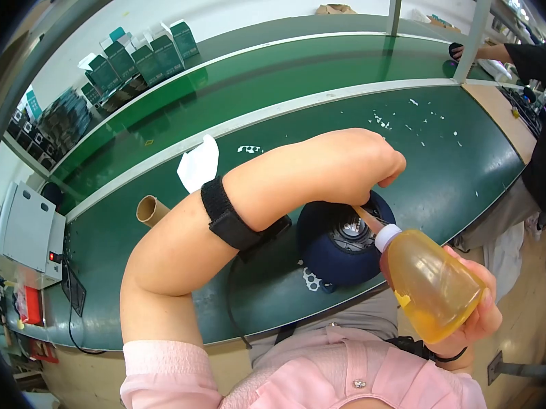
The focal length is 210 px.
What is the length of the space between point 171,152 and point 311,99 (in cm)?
35.7

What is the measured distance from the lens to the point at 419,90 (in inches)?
17.89

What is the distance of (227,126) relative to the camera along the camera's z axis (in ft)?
1.497

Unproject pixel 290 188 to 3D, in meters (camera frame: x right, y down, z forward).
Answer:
(0.013, -0.012, 0.151)

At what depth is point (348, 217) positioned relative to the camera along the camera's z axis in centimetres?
23.6

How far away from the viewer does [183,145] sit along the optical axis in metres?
0.452

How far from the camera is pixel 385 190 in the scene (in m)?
0.337

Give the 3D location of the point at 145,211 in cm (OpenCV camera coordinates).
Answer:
(-20.5, 1.0, 29.2)

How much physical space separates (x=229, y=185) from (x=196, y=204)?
0.032 meters

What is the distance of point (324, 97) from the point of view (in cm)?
45.6

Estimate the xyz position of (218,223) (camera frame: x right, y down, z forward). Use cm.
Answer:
(-3.9, 1.4, 14.7)

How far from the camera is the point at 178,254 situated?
15.3 centimetres

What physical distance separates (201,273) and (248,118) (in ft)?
1.277

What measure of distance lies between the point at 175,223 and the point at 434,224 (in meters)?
0.393

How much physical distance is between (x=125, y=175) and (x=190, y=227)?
1.495 feet

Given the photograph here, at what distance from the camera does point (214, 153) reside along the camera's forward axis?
1.370ft

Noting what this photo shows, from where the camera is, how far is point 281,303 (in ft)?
0.954
